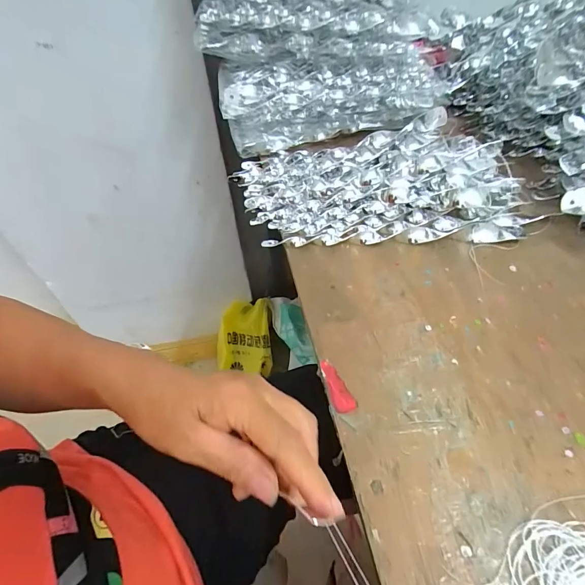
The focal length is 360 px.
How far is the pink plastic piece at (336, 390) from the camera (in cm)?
30.2
